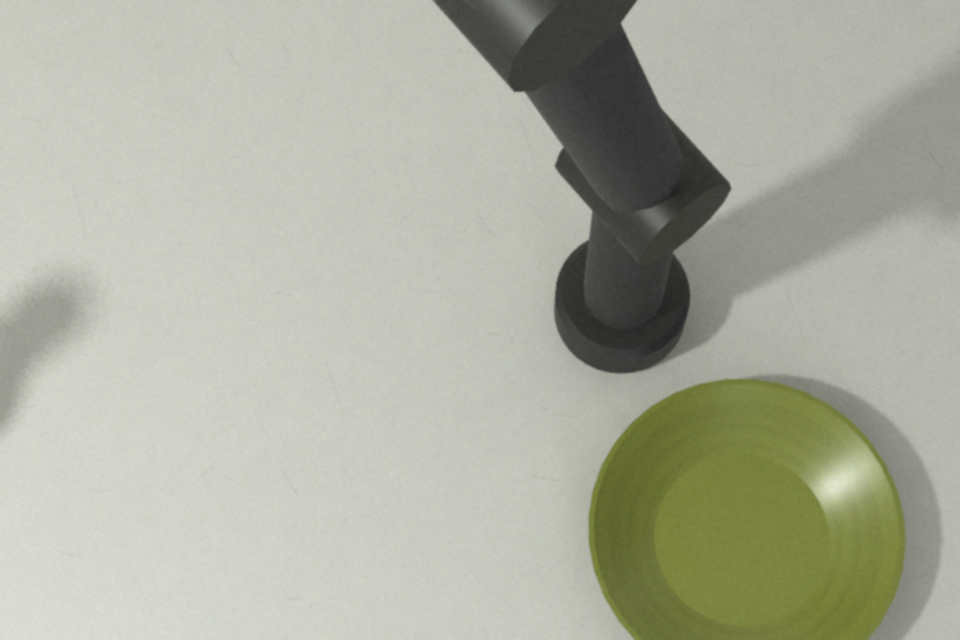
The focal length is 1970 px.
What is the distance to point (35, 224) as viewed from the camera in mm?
1116

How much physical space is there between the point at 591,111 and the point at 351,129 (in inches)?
17.02

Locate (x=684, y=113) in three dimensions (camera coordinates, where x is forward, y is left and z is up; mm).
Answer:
(1133, -118, 119)

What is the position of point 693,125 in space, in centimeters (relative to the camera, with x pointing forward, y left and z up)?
(113.0, -12.3, 11.2)

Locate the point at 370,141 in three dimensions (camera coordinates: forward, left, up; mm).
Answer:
(1130, 63, 102)

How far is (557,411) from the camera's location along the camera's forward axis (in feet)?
3.534

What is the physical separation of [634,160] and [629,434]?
10.92 inches

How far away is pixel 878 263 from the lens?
1.102 meters

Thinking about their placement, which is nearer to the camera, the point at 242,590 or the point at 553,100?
the point at 553,100

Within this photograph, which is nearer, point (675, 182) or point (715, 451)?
point (675, 182)

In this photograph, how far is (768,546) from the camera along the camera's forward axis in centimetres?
104.8

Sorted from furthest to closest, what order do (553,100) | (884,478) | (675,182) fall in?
(884,478) → (675,182) → (553,100)

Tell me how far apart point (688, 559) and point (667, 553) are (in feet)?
0.038

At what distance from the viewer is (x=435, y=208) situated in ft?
3.661

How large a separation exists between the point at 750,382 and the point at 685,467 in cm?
5.8

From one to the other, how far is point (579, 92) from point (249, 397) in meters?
0.440

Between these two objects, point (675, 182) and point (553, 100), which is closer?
point (553, 100)

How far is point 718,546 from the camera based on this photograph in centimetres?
104.8

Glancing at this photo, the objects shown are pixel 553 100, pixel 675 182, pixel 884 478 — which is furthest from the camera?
pixel 884 478

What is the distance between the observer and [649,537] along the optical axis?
1.049 m

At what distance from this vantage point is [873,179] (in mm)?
1118

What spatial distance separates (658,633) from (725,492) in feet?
0.291

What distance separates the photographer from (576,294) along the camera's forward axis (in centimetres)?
106.2
